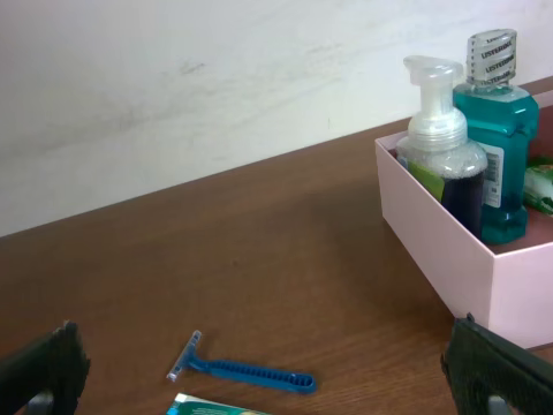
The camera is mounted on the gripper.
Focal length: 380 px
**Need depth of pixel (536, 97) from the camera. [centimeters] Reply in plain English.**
The camera sees pixel (536, 97) at a depth of 36.7 cm.

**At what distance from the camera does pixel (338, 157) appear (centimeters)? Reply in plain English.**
In camera coordinates, pixel (338, 157) has a depth of 57.2 cm.

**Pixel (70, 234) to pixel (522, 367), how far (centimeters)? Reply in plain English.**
From pixel (70, 234) to pixel (522, 367) it is 62.5 cm.

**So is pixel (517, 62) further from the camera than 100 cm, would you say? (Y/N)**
N.

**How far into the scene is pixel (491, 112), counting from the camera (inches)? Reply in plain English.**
The camera is separated from pixel (491, 112) by 11.2 in.

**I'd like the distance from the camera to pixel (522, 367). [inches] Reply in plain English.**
From the lens, pixel (522, 367) is about 2.7 in away.

